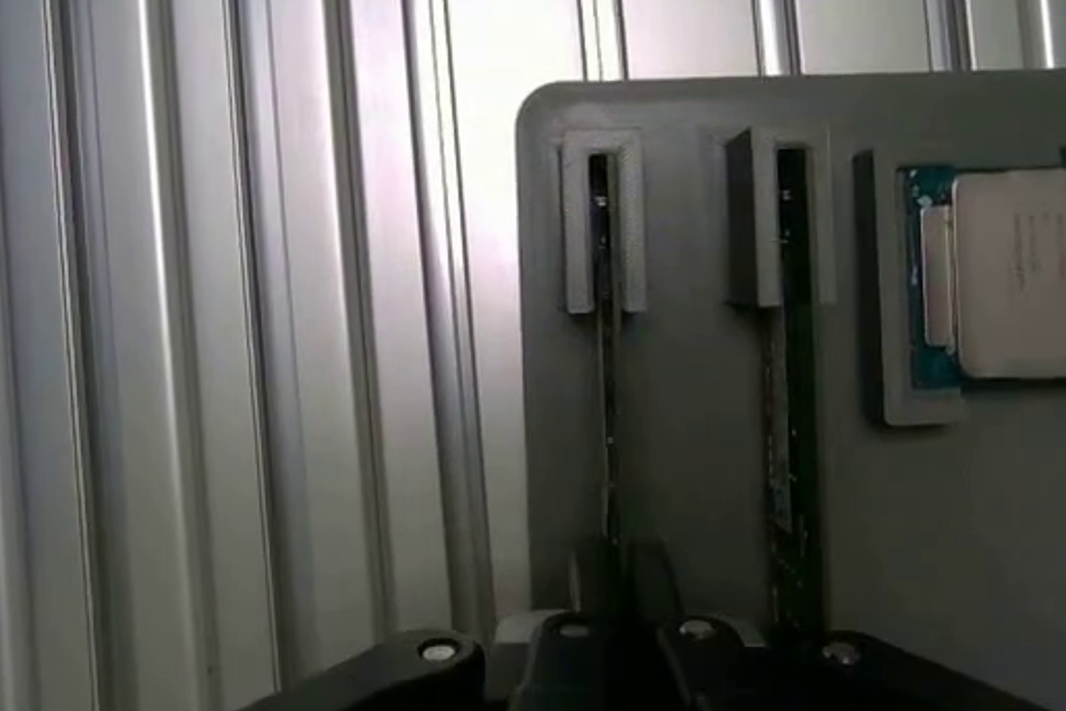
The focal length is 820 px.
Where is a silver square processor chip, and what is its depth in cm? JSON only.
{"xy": [1046, 305], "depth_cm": 16.3}
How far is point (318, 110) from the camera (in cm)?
18.5
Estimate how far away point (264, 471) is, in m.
0.18
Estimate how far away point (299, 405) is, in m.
0.18
